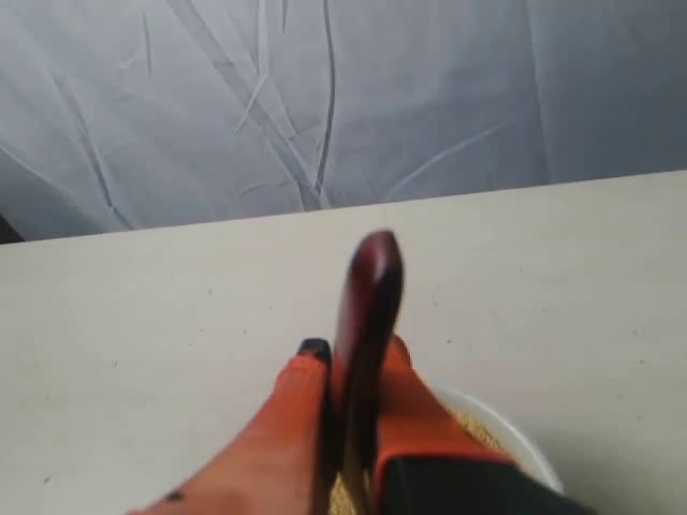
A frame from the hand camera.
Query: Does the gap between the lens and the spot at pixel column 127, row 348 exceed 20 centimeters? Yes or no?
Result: Yes
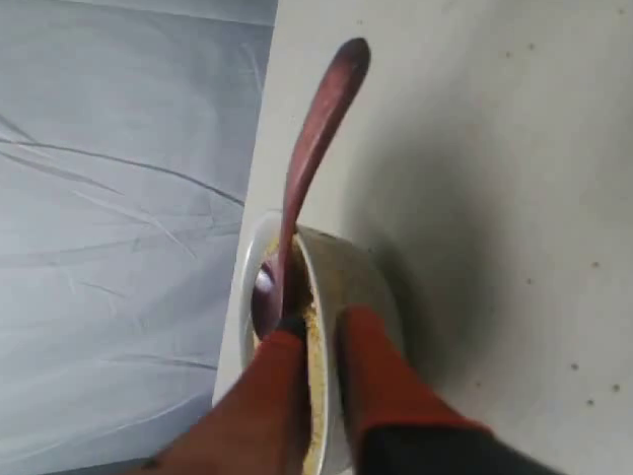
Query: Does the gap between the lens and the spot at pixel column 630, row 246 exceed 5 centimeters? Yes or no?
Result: Yes
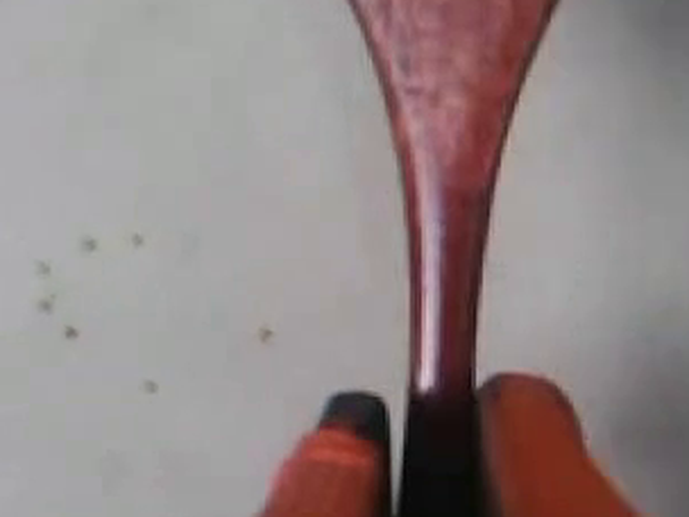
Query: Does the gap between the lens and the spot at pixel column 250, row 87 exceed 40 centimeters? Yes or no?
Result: No
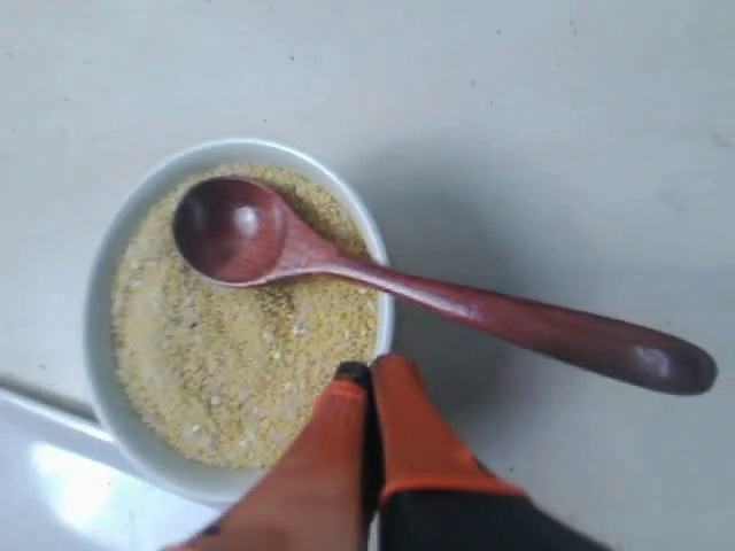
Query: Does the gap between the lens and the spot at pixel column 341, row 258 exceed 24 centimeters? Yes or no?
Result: No
